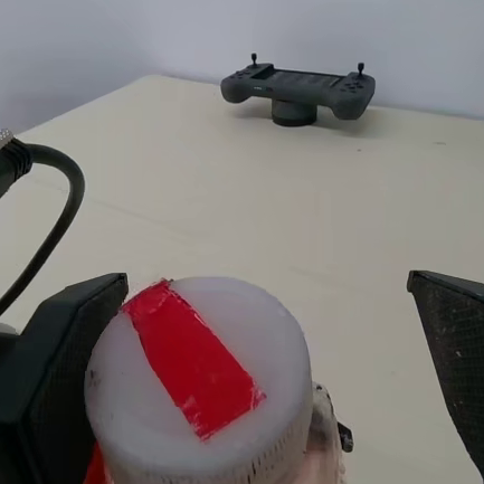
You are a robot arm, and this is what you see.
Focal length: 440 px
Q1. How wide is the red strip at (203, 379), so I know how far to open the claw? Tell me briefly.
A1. The breadth of the red strip at (203, 379) is about 1.2 centimeters.

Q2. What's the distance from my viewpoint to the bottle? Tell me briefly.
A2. Relative to the camera, the bottle sits at a depth of 6.8 centimeters.

